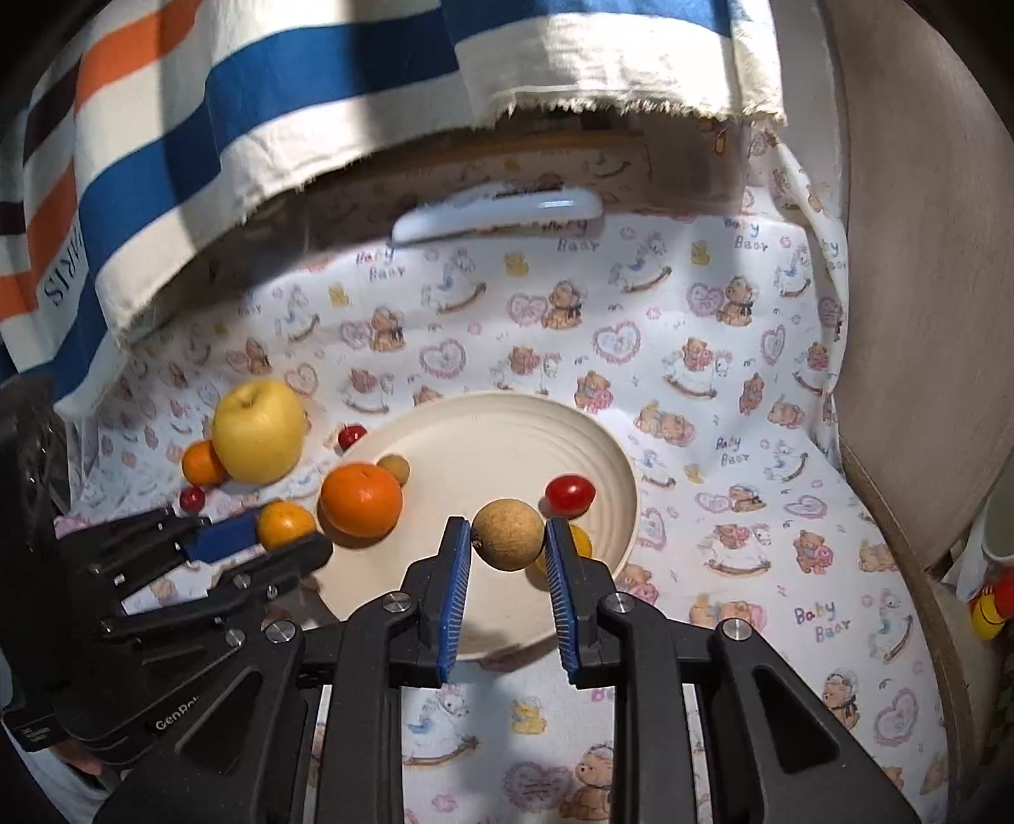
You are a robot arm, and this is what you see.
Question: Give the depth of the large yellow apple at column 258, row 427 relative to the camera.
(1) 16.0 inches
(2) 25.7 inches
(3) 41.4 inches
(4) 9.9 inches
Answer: 4

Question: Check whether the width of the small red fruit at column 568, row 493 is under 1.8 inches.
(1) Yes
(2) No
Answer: 1

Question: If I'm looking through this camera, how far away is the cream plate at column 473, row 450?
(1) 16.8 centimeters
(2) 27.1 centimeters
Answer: 2

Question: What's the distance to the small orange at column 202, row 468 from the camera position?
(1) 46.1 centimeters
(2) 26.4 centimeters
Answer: 2

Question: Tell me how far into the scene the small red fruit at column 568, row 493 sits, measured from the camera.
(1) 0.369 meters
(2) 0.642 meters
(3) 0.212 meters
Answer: 3

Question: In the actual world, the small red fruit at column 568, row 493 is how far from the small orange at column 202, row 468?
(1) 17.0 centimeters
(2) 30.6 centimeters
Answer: 2

